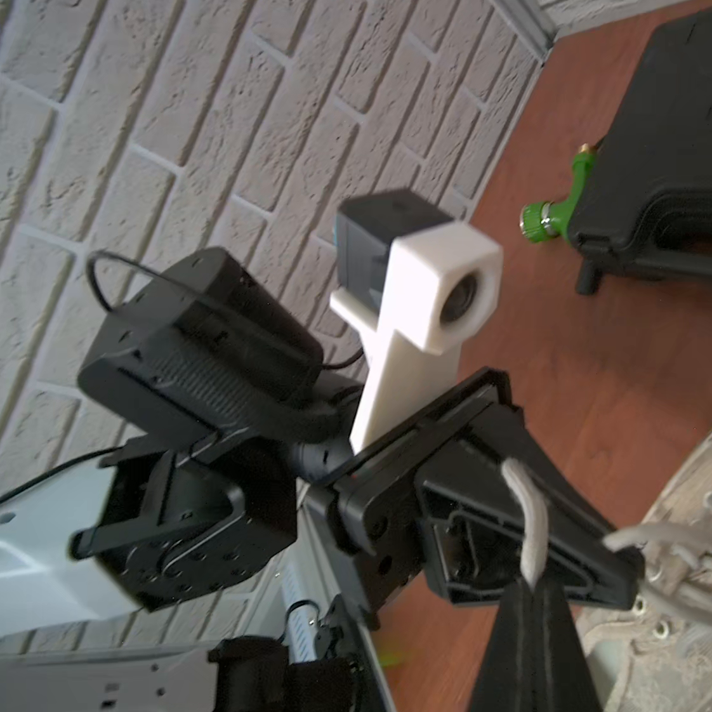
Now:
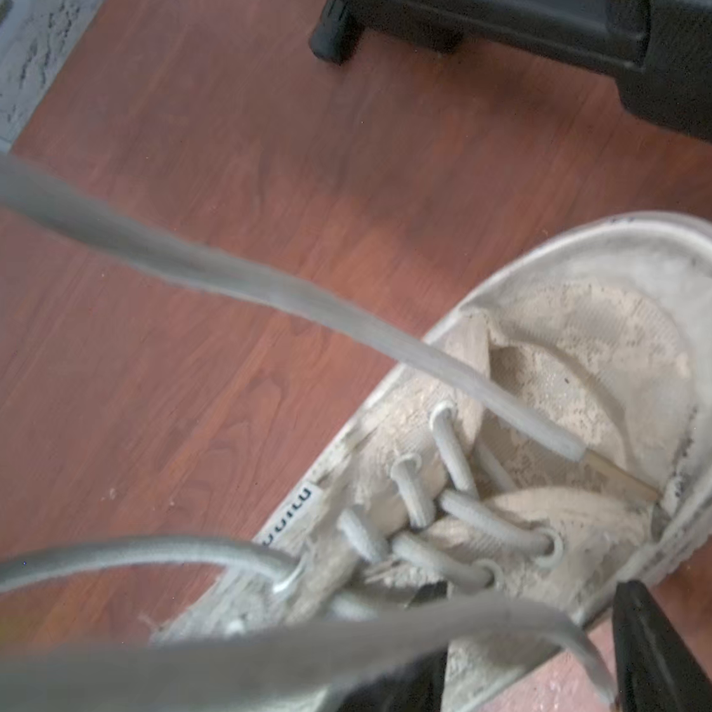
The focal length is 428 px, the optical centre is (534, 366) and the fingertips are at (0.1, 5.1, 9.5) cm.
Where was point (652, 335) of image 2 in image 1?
out of view
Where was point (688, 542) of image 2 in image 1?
out of view
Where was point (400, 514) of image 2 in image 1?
[702, 547]
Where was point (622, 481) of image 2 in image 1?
out of view
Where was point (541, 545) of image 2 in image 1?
out of view
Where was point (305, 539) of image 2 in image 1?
[655, 561]
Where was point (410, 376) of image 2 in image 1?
[686, 478]
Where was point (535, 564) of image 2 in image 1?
out of view
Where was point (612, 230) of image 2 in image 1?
out of view
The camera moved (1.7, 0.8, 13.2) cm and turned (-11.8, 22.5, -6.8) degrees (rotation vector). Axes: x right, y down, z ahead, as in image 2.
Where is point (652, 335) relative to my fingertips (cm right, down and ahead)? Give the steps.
In image 1: out of view, so can't triangulate
Depth ≈ 10.4 cm
Right of the camera = (x − centre x) × depth ÷ focal length = (652 − 534) × 10.4 ÷ 428 = 2.9 cm
Down from the camera = (y − centre y) × depth ÷ focal length = (335 − 366) × 10.4 ÷ 428 = -0.8 cm
Offset = (right, down, depth) − fingertips = (2.9, -0.8, 10.4) − (0.1, 5.1, 9.5) = (2.8, -5.9, 0.9) cm
Between the fingers? no
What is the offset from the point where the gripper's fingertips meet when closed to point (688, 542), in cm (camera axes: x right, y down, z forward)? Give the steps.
In image 1: out of view, so can't triangulate
Depth ≈ 9.9 cm
Right of the camera ≈ 3.6 cm
Down from the camera ≈ 3.8 cm
Offset = (right, down, depth) − fingertips = (3.6, 3.8, 9.9) − (0.1, 5.1, 9.5) = (3.5, -1.3, 0.4) cm
Between the fingers? maybe
